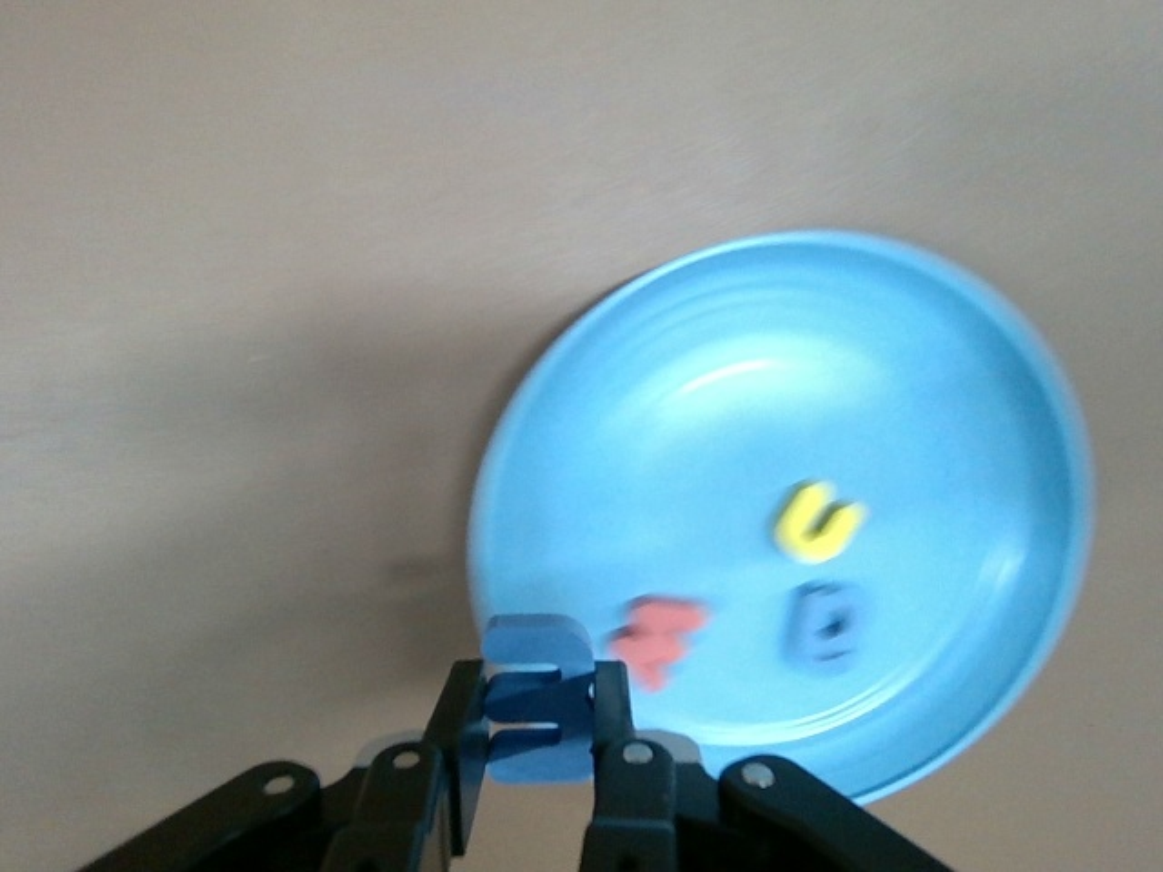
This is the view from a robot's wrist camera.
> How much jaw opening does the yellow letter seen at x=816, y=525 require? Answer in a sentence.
It measures about 26 millimetres.
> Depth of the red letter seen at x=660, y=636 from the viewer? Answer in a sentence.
Its depth is about 243 millimetres.
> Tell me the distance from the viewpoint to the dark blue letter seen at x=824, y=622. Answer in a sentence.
It's 248 millimetres away.
